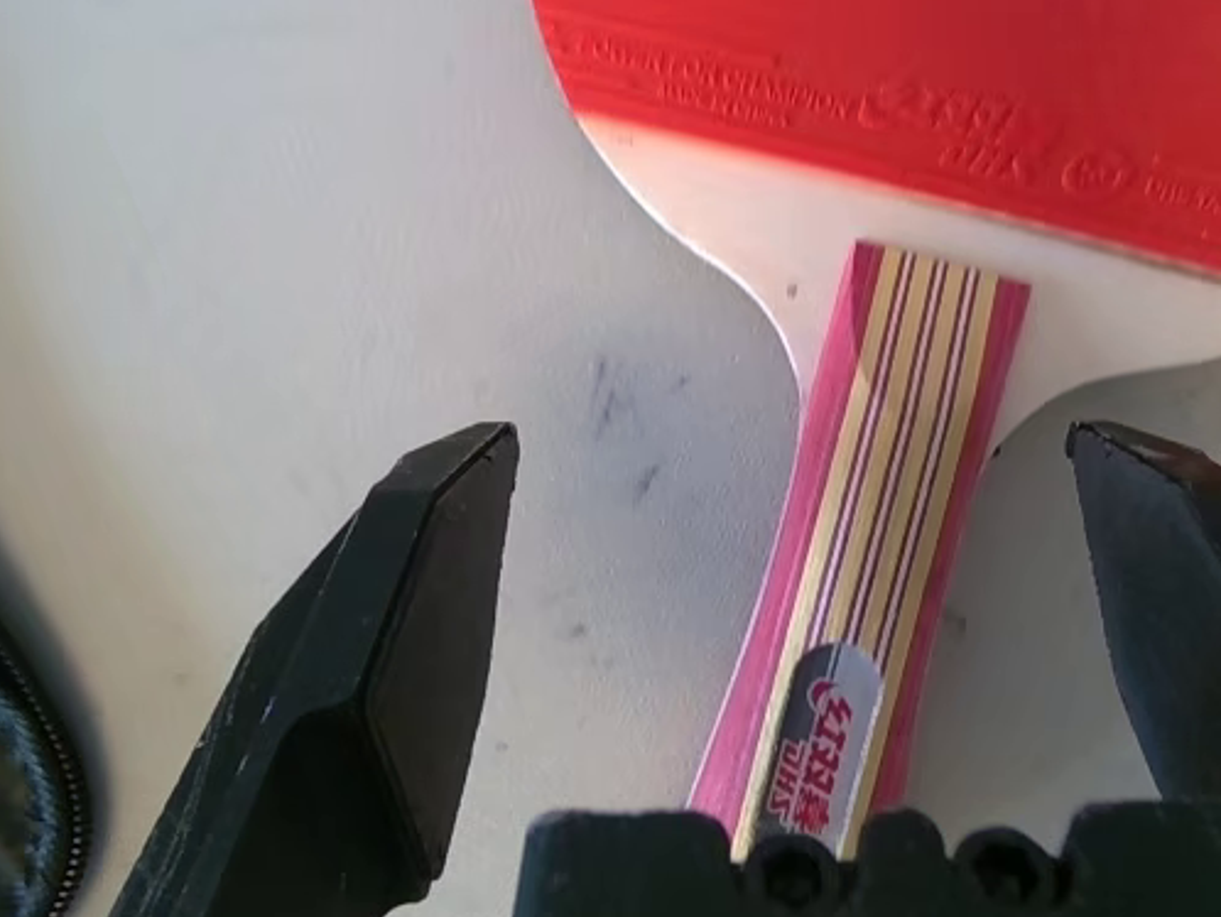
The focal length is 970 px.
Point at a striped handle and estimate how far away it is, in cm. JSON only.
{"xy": [810, 746], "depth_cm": 11.6}
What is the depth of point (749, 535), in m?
0.140
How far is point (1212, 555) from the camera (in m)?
0.092
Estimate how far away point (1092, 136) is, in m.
0.112
